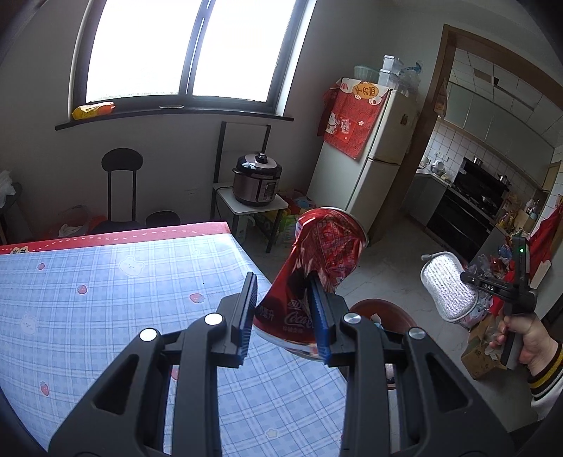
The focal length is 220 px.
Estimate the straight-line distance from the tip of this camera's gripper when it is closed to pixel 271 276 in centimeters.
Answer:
132.7

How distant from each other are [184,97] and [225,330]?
139.3 centimetres

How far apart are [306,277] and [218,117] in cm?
130.9

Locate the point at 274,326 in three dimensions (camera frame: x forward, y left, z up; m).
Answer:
(0.106, 0.004, -0.054)

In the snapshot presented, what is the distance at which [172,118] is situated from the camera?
0.990 meters

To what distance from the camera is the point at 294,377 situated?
28.5 cm

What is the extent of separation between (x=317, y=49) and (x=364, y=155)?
87.4 cm

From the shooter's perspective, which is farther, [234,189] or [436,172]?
[436,172]

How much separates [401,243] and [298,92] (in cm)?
192.7

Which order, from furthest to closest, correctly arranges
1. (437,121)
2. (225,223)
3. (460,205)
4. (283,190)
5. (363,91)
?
1. (437,121)
2. (460,205)
3. (283,190)
4. (363,91)
5. (225,223)

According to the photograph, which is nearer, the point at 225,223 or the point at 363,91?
the point at 225,223

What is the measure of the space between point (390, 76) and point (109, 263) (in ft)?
5.371

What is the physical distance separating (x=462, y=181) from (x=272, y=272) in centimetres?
306.7

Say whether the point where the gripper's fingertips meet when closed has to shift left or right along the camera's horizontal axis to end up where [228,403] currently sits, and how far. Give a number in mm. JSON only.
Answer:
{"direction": "left", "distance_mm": 81}

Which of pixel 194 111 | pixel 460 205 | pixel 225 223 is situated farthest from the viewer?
pixel 460 205

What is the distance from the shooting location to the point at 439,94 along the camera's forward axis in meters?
1.169

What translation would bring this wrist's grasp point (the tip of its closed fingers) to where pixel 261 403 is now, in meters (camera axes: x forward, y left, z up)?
(0.118, 0.032, -0.238)

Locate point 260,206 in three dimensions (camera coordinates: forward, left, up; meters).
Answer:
(1.274, 0.125, 0.111)

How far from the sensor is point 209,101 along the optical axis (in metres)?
1.168

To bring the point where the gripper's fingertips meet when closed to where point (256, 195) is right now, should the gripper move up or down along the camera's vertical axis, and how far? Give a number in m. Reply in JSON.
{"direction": "up", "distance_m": 0.206}

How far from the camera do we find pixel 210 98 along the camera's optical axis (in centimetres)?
116.1

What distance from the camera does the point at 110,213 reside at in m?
0.870

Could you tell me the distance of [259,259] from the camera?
1.521m

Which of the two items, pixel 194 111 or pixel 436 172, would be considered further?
pixel 436 172

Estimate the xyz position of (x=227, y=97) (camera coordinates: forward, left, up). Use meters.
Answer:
(1.229, 0.362, 0.856)

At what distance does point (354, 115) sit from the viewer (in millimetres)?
1289

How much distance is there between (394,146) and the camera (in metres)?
1.303
